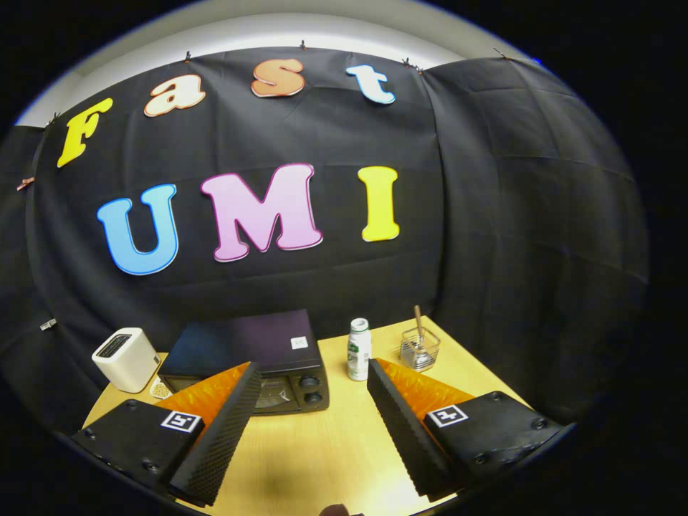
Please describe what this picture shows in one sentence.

A wide-angle view past two gripper fingers shows a black oven, a white appliance, a white-and-green container and a wire basket on a light wooden table, before a black curtain bearing colourful letters that spell "Fast UMI".

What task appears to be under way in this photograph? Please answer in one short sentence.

A two-fingered gripper appears to be positioned to handle items on a table, although it is not yet clear which one.

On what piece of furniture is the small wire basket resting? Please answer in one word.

Table

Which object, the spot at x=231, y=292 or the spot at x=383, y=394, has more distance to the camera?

the spot at x=231, y=292

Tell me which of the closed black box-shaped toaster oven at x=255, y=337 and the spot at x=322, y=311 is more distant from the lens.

the spot at x=322, y=311

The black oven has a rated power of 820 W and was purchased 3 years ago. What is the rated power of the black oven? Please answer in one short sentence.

The rated power of the black oven is 820 W.

